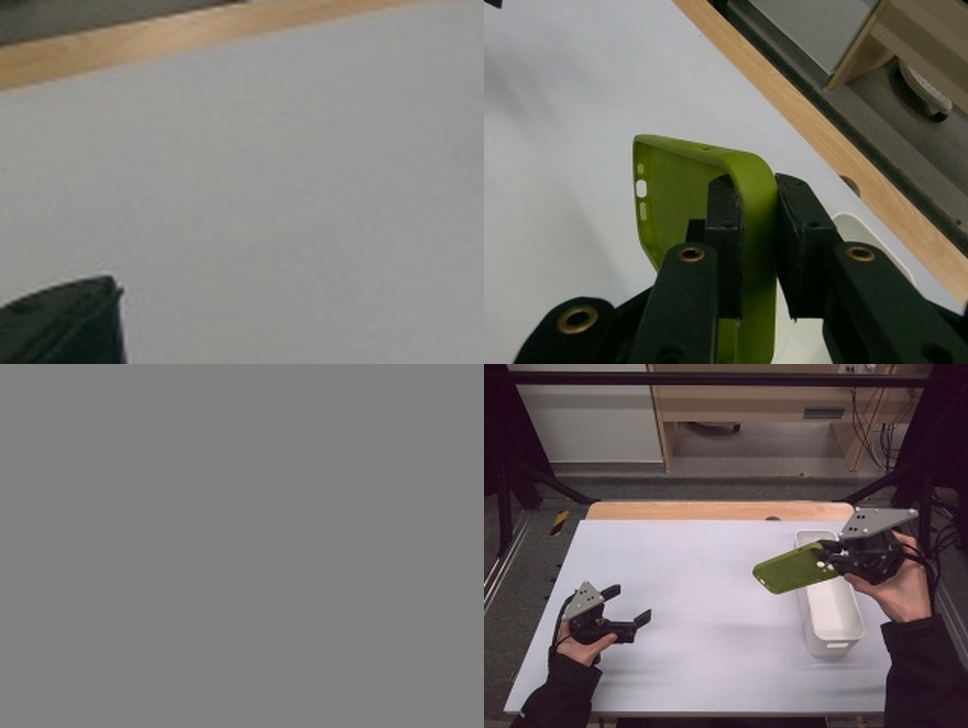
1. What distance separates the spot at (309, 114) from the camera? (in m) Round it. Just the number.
0.37
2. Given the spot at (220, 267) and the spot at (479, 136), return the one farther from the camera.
spot at (479, 136)
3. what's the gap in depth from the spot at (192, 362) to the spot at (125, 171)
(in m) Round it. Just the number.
0.09
